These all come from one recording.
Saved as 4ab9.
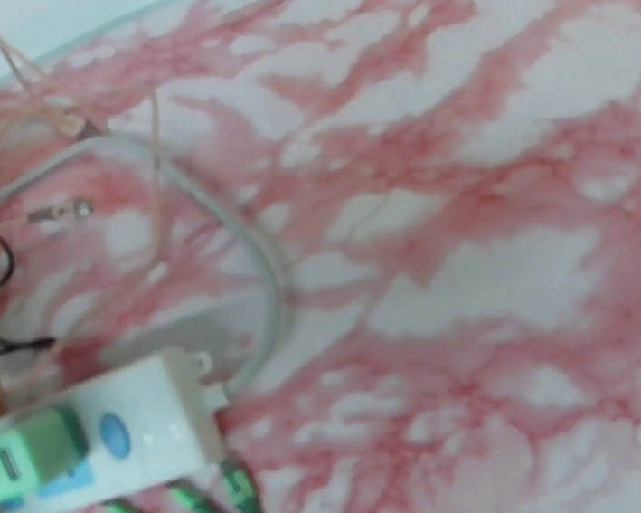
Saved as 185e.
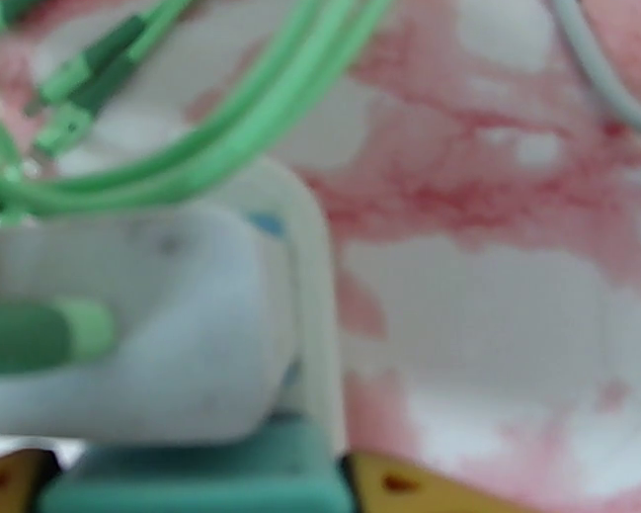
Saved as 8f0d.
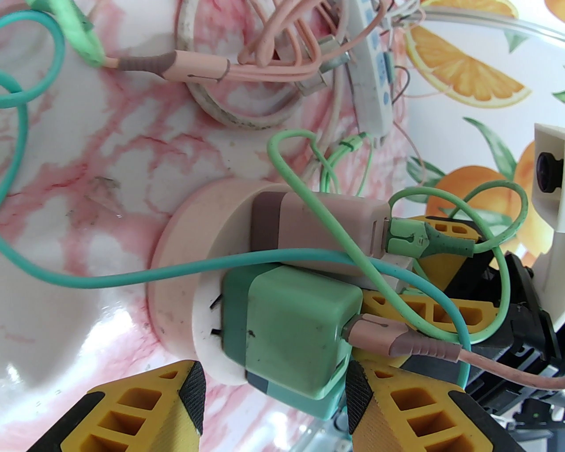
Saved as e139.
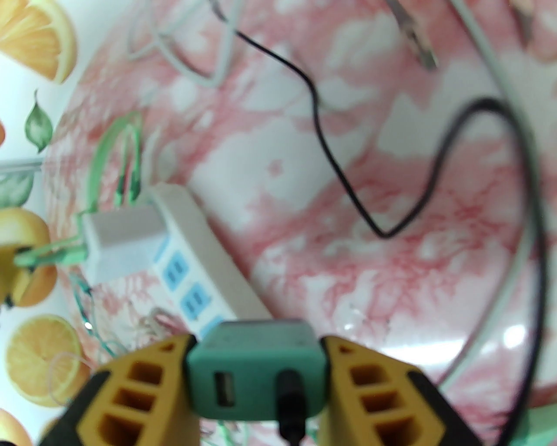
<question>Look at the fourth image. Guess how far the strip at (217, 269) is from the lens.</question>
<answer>About 16.9 cm</answer>
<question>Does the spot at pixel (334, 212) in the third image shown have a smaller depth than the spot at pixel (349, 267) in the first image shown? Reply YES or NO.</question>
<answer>YES</answer>
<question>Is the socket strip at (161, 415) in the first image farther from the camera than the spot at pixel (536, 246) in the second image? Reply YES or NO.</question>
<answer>YES</answer>
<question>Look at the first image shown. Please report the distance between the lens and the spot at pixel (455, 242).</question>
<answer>About 27.5 cm</answer>
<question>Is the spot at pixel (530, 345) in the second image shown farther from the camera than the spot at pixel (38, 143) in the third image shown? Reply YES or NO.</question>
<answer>YES</answer>
